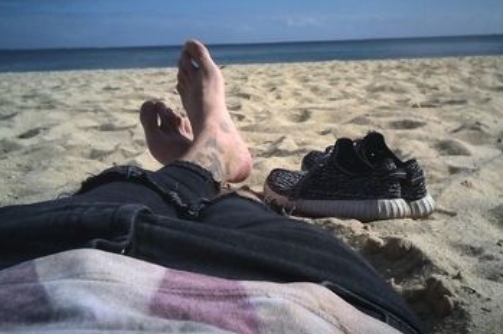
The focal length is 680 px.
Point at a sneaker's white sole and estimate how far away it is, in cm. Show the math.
Location: (353, 208)
Edge pixels: (264, 199), (433, 210)
Span in pixels = √((433 - 264)² + (210 - 199)²) = 169 px
Actual span ≈ 28.6 cm
Depth = focal length · actual span / span in pixels = 680 · 28.6 / 169 = 115.1 cm
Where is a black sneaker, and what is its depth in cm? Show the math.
Location: (345, 189)
Edge pixels: (265, 183), (433, 202)
Span in pixels = √((433 - 265)² + (202 - 183)²) = 169 px
Actual span ≈ 29.4 cm
Depth = focal length · actual span / span in pixels = 680 · 29.4 / 169 = 118.3 cm
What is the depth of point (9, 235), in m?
0.675
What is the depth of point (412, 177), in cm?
116.1
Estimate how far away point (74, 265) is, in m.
0.628
